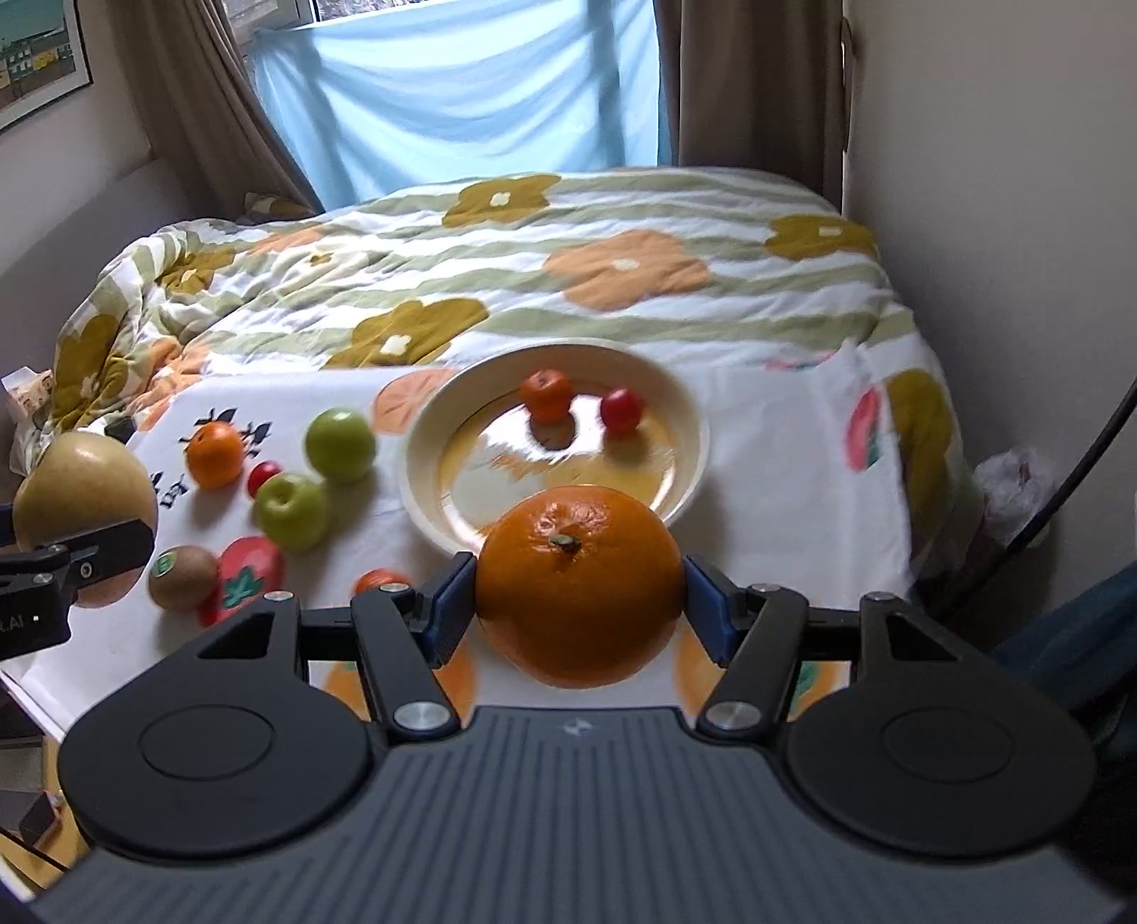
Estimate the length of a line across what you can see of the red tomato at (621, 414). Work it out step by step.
Physical size ≈ 3.2 cm
Opposite edges: (621, 388), (621, 435)
Size in pixels = 435 - 388 = 47 px
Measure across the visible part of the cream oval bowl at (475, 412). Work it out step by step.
Physical size ≈ 19.9 cm
Opposite edges: (398, 463), (706, 419)
Size in pixels = √((706 - 398)² + (463 - 419)²) = 311 px
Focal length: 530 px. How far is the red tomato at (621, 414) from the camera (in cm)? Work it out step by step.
Distance = focal length × physical size / size in pixels = 530 × 3.2 / 47 = 36.1 cm
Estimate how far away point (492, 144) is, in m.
1.469
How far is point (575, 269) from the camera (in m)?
0.902
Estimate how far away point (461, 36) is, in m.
1.222
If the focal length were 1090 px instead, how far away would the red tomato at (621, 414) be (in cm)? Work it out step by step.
Distance = focal length × physical size / size in pixels = 1090 × 3.2 / 47 = 74.2 cm
